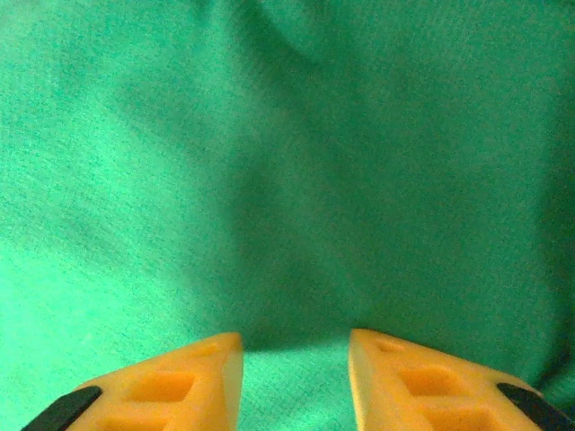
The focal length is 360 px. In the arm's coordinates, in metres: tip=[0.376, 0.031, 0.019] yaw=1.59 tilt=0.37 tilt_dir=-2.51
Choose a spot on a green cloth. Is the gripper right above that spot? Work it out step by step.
Green cloth: pixel (290, 174)
Spot straight below the gripper: (298, 342)
Gap right in the image ≈ 0.000 m
Gap up in the image ≈ 0.046 m
Image right, in the arm's axes = (cos(yaw), sin(yaw)) = (cos(1.59), sin(1.59)) = (-0.019, 1.000)
Image up, in the arm's axes = (-sin(yaw), cos(yaw)) = (-1.000, -0.019)
Move = gap right × image right + gap up × image up = 0.000 × (-0.019, 1.000) + 0.046 × (-1.000, -0.019) = (-0.046, -0.001) m
New position = tip + move = (0.376, 0.031) + (-0.046, -0.001) = (0.330, 0.030) m
Distance to move = √((-0.046)² + (-0.001)²) = 0.046 m
Lined up (within 0.02 m)? 0.046 ≥ 0.02, so no
